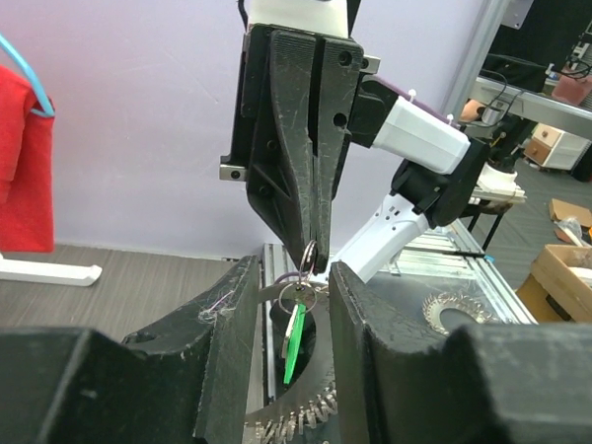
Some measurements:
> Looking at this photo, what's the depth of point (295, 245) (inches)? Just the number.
7.7
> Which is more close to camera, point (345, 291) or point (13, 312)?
point (345, 291)
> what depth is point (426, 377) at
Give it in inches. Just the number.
1.3
